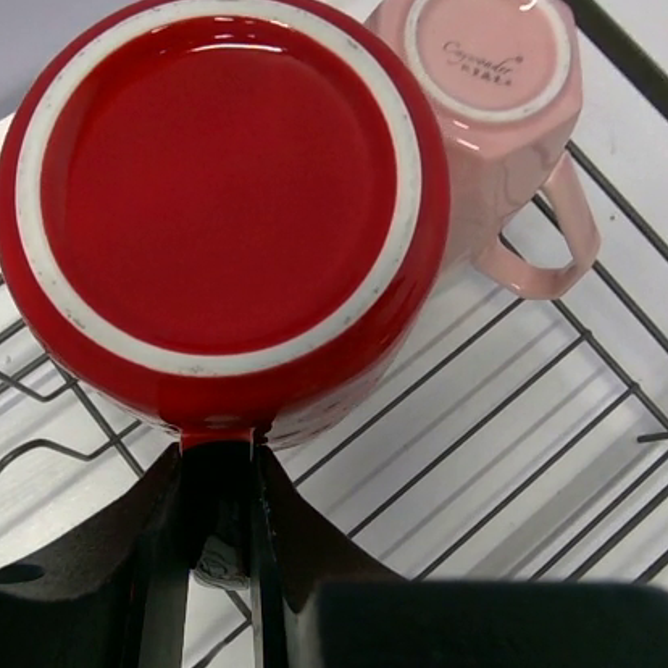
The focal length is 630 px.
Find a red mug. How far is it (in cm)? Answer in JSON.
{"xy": [221, 191], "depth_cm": 11.3}
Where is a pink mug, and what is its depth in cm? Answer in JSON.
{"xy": [491, 55], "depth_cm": 17.6}
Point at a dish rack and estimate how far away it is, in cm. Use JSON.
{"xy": [562, 386], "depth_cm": 29.5}
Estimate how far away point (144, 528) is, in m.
0.092
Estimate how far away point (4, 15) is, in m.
0.265
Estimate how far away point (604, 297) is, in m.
0.306
